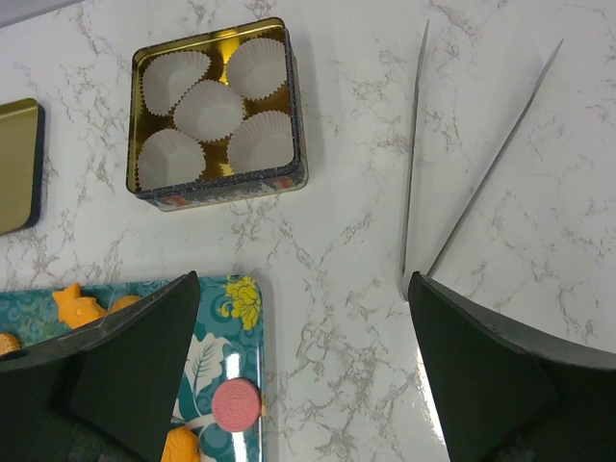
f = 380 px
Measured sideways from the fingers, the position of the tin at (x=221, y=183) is 7.5 centimeters to the left.
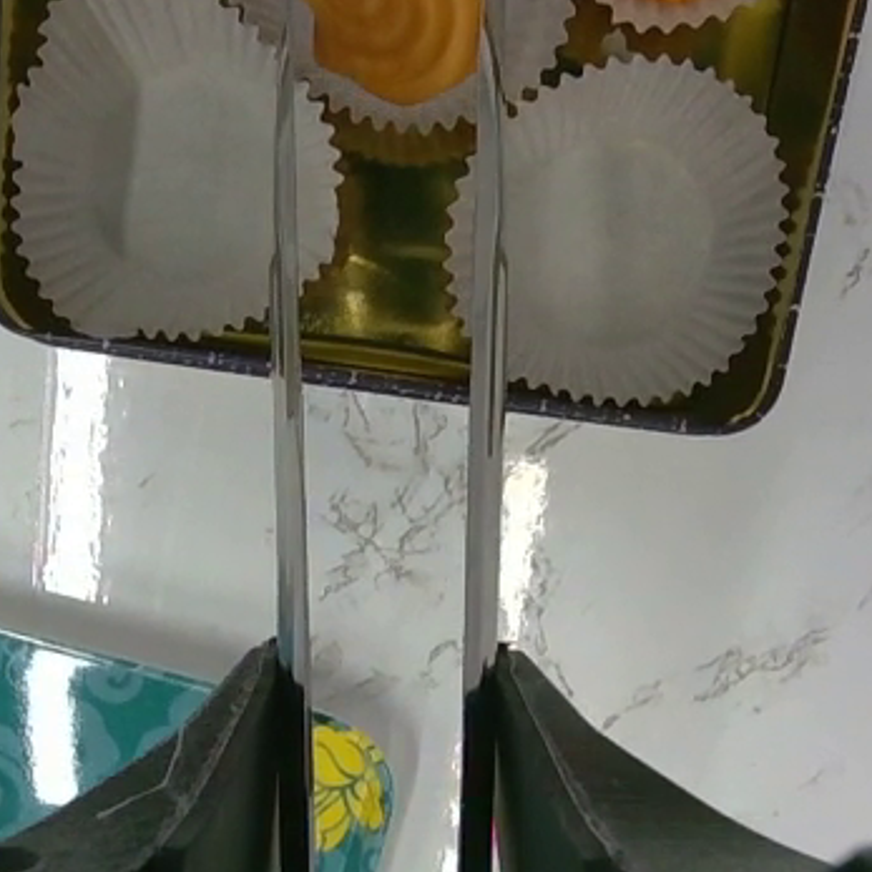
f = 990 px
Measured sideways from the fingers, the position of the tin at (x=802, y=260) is 8.5 centimeters to the right.
